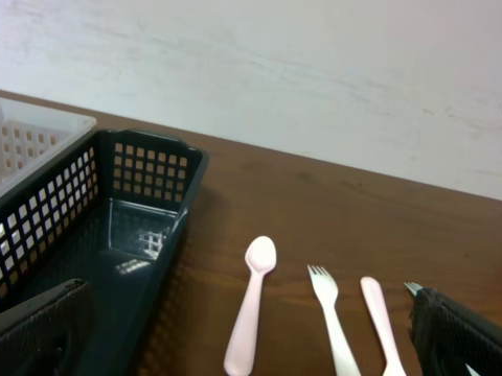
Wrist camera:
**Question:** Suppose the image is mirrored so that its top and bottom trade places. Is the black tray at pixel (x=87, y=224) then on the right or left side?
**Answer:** left

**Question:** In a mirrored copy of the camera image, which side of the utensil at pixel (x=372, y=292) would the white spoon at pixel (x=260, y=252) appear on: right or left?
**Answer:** right

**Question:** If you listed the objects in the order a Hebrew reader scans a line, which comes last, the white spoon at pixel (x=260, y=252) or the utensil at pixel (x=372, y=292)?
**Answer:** the white spoon

